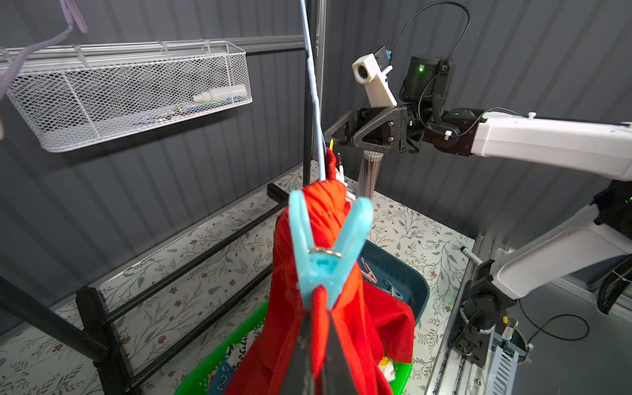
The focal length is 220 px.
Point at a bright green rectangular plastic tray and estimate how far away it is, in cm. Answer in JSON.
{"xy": [200, 375], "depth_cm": 35.7}
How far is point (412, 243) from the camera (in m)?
0.71
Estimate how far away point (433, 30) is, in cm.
59.4
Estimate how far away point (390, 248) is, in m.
0.69
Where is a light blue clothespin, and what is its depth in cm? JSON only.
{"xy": [323, 266], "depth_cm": 8.7}
